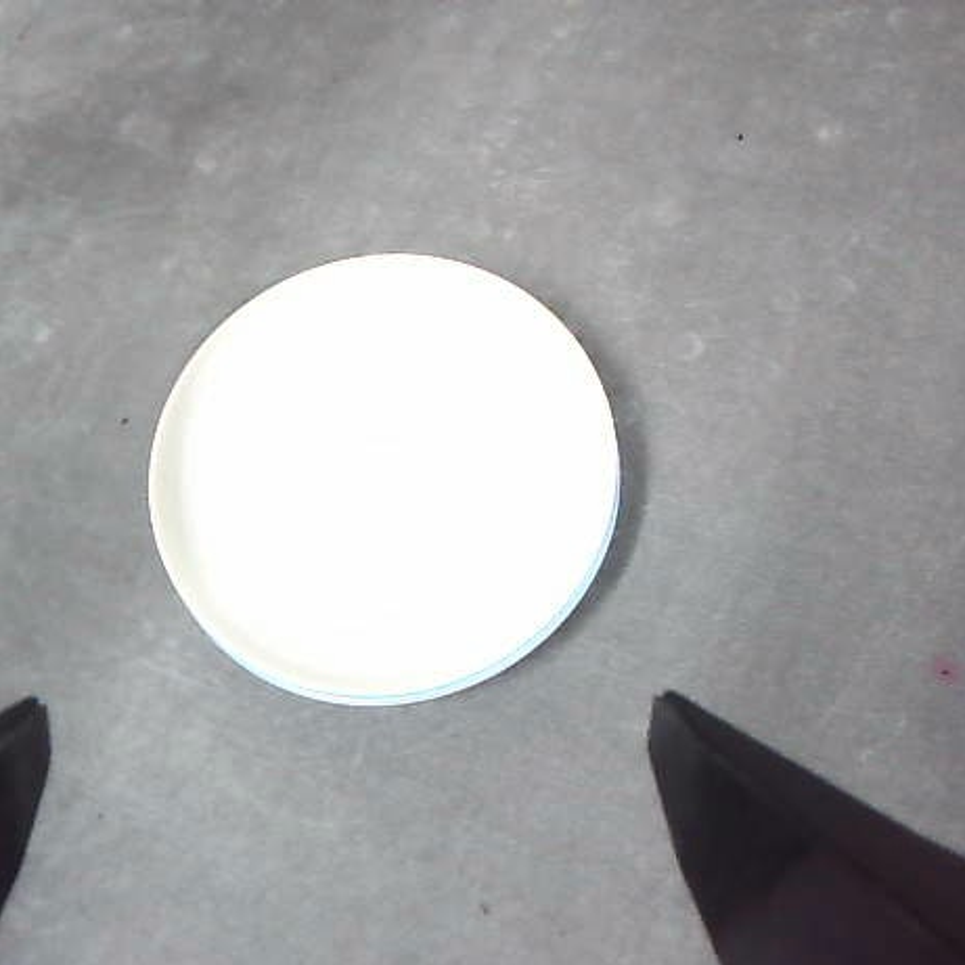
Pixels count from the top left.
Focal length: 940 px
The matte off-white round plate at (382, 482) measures 20.4 cm across.
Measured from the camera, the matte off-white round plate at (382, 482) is 43.3 cm away.
